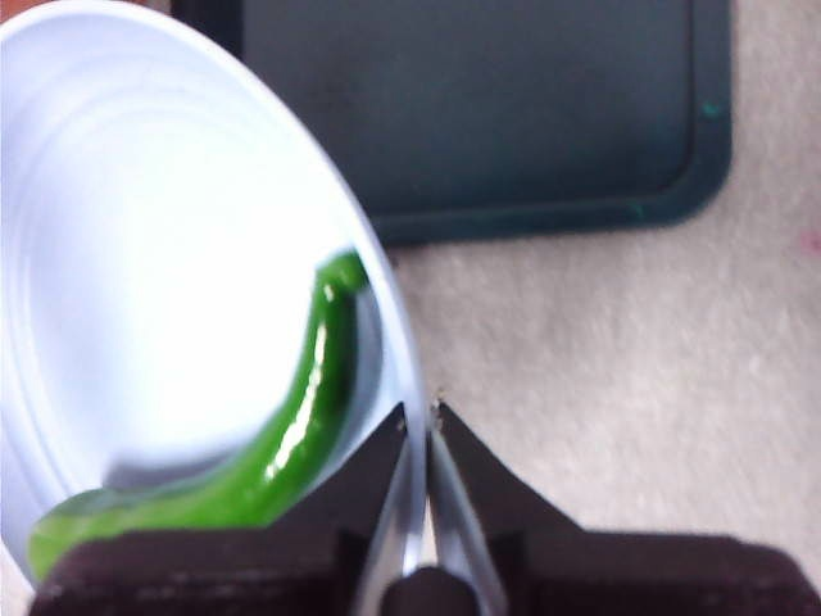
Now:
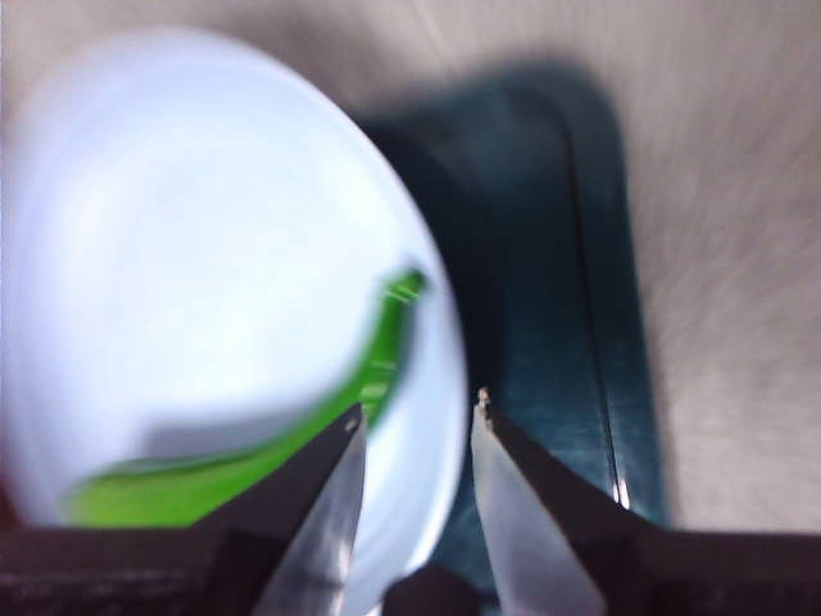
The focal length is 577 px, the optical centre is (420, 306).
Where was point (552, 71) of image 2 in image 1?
out of view
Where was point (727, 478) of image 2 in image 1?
[775, 97]
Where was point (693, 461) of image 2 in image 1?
[750, 87]
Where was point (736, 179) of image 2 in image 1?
out of view
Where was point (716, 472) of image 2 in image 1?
[767, 94]
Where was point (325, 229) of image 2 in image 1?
out of view
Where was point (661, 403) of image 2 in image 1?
[731, 41]
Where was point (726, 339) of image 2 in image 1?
out of view
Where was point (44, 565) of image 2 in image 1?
on the gripper
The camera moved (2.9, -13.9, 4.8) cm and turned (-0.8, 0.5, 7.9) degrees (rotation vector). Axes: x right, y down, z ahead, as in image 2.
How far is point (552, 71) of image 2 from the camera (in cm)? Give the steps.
Same point in image 1: out of view, so can't triangulate
Depth by eye: about 16.4 cm
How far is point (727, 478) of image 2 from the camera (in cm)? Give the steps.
Same point in image 1: (775, 97)
Lens distortion: small
Without the rotation = (775, 97) rotated by (0.8, -0.5, -7.9) degrees = (738, 42)
Shift in y = 42 - 478 = -436 px
Pixels from centre = 42 - 306 = -264 px
Depth = (focal length * move down - pixels from centre * move ahead) / shift = (577 * (-13.9) - (-264) * 4.8) / (-436) = (-8020.3 - (-1267.2)) / (-436) = -6753.1 / (-436) = 15.5 cm
